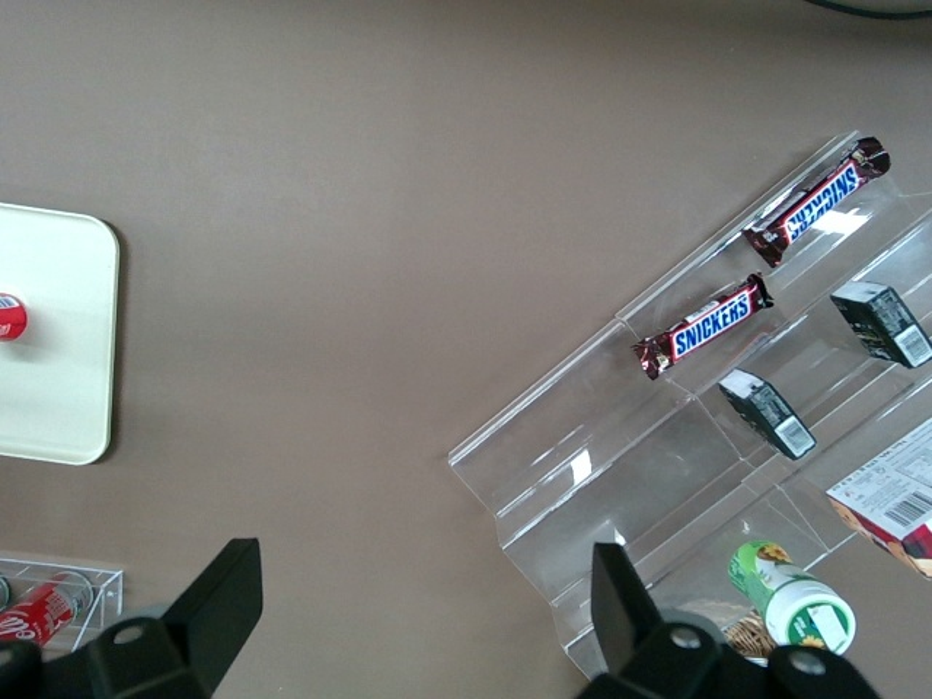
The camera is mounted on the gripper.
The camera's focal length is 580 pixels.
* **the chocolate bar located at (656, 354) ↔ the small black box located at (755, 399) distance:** 9.3 centimetres
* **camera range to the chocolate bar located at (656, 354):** 52.9 centimetres
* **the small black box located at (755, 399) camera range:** 46.7 centimetres
